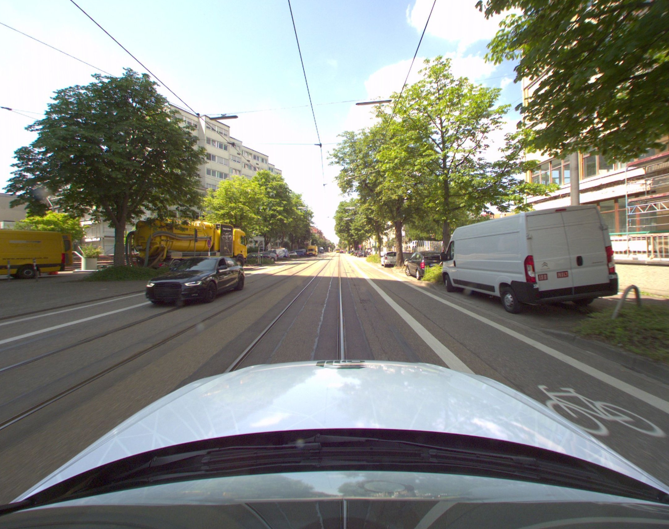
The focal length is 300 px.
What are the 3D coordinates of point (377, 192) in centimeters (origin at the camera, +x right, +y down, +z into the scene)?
(310, -519, 2132)

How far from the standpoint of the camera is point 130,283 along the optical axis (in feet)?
48.3

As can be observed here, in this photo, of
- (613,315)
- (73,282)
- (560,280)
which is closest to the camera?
(613,315)

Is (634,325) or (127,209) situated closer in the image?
(634,325)

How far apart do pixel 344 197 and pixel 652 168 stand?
20255 mm

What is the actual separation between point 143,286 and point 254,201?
75.4 feet

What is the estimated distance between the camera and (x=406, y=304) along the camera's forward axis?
8.74 meters

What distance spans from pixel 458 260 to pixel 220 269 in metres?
8.28

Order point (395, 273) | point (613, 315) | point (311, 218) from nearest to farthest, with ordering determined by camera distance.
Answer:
point (613, 315) < point (395, 273) < point (311, 218)

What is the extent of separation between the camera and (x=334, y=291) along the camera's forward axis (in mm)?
11392

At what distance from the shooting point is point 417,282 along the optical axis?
15.2m

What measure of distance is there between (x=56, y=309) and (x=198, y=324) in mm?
5721

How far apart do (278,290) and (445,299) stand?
246 inches

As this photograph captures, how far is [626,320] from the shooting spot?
4.84m

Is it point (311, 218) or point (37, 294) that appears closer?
point (37, 294)

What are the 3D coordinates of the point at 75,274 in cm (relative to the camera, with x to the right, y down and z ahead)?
(-1673, 62, 1952)

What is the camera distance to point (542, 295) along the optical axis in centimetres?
666

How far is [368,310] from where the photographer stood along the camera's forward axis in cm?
774

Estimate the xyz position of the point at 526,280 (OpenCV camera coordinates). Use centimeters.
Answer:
(442, 36, 687)

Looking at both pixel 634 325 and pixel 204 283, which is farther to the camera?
pixel 204 283

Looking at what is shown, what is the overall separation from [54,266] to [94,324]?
14.8 m

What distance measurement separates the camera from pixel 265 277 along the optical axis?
59.4 ft

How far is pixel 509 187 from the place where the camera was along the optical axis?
13.5 metres
